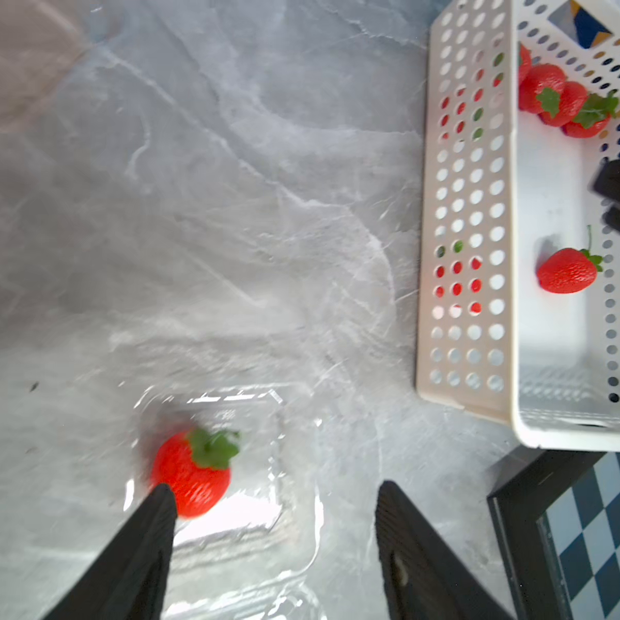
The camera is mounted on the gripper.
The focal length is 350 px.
The gap between the jaw tips and the white perforated basket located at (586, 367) is about four hundred twenty-two millimetres.
